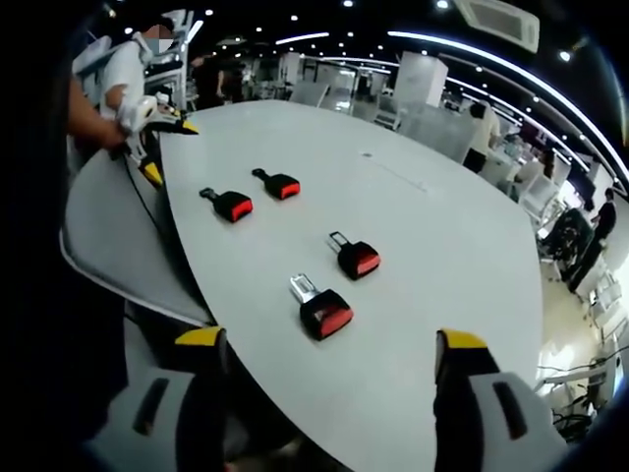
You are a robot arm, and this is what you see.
### Who's farther from the camera here, the spot at pixel <285, 179> or the spot at pixel <416, 389>?
spot at pixel <285, 179>

### Does the spot at pixel <221, 188> lie beyond 20 cm of the camera? Yes or no?
Yes

### depth from camera for the spot at pixel <316, 336>
Give it in cm. A rough figure will do. Just the number.
22

### please estimate depth for the spot at pixel <314, 321>
Give it in cm. A rough figure will do. Just the number.
21

